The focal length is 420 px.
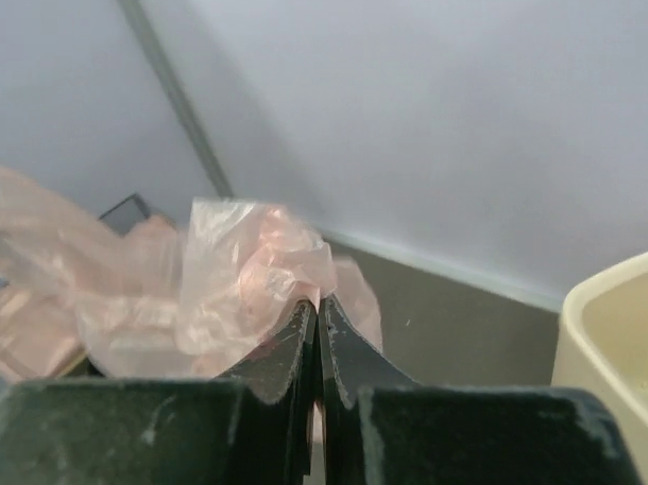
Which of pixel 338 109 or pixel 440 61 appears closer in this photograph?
pixel 440 61

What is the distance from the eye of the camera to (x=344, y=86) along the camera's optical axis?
0.65 meters

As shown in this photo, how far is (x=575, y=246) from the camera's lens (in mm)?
596

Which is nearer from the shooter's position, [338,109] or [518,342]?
[518,342]

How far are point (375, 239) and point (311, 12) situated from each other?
44.1cm

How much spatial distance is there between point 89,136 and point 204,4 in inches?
13.24

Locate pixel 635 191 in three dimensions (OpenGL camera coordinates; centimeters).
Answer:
(37.9, 6.2, -49.5)

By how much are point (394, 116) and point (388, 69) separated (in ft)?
0.24

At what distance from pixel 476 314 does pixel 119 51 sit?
0.83 meters

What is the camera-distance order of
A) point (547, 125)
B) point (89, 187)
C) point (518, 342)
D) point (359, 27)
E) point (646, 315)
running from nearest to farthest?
point (646, 315)
point (547, 125)
point (359, 27)
point (518, 342)
point (89, 187)

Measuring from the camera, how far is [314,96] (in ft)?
2.31

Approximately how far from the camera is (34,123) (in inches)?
28.76

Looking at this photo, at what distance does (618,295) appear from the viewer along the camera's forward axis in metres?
0.41

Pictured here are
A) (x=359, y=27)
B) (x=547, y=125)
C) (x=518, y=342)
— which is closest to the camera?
(x=547, y=125)

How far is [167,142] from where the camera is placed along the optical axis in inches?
37.09

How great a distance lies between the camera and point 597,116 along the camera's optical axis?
464 mm

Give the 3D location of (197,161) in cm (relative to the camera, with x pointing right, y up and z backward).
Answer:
(-31.0, 19.8, -102.1)

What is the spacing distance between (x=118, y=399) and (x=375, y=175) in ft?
2.41

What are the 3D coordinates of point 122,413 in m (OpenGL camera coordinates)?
(-0.016, -0.013, -0.032)

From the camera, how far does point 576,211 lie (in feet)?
1.83

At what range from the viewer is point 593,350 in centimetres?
33.8

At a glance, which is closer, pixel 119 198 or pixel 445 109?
pixel 445 109

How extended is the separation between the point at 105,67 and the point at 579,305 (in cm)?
87.0
